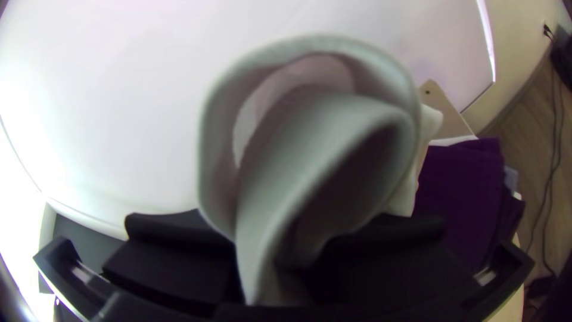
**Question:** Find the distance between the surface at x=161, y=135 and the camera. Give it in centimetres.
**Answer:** 44.7 cm.

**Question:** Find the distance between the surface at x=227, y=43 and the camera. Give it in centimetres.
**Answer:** 30.6 cm.

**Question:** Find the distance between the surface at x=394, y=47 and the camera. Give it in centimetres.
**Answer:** 33.3 cm.

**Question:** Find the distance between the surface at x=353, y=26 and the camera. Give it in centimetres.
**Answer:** 30.3 cm.

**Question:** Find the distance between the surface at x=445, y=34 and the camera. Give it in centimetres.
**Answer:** 30.2 cm.

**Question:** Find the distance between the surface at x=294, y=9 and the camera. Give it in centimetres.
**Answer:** 27.5 cm.

